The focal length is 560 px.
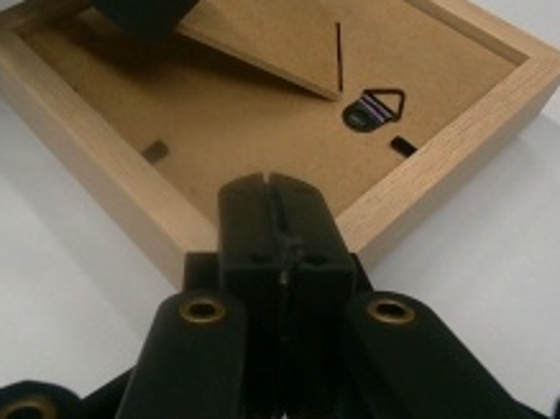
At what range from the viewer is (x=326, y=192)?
130 mm

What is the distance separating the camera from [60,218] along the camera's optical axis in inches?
5.85

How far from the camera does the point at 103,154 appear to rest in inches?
4.94

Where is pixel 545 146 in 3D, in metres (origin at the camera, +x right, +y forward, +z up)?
(0.082, 0.184, 0.020)

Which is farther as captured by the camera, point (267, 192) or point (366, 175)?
point (366, 175)

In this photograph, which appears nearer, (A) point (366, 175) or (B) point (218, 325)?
(B) point (218, 325)

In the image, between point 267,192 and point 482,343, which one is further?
point 482,343

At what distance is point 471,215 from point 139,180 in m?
0.10

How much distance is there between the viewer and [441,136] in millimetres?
138

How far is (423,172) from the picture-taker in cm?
13.2

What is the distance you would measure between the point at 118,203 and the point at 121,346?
0.04 m

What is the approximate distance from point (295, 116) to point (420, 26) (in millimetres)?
54

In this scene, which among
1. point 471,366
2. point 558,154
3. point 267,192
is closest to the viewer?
point 471,366

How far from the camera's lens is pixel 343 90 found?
150 mm

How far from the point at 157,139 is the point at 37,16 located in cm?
5.6

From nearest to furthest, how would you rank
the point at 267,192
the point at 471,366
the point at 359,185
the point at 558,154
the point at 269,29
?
the point at 471,366
the point at 267,192
the point at 359,185
the point at 269,29
the point at 558,154

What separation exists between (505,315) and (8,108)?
157 mm

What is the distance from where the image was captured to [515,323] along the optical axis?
14.7 cm

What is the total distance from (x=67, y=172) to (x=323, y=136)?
0.248 ft

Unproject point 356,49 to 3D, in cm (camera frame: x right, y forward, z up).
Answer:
(2.1, 16.0, 4.5)

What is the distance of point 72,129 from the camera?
129 mm

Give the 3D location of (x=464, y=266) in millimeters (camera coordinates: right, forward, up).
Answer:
(48, 155, -15)

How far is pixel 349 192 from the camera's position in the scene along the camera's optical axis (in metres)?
0.13
